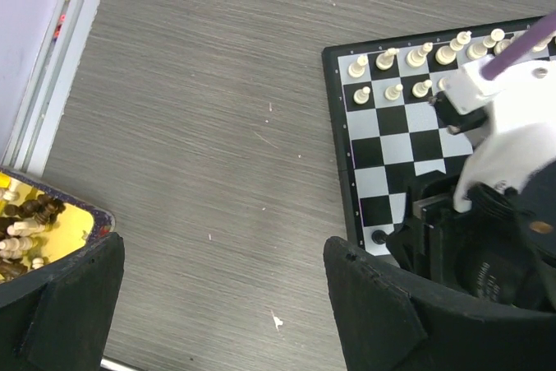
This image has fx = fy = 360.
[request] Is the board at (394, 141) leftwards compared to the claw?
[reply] No
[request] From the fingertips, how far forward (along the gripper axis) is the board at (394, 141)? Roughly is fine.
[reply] 21 cm from the fingertips.
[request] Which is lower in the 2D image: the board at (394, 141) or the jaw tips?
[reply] The jaw tips are lower in the 2D image.
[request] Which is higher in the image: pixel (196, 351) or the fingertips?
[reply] The fingertips are higher in the image.
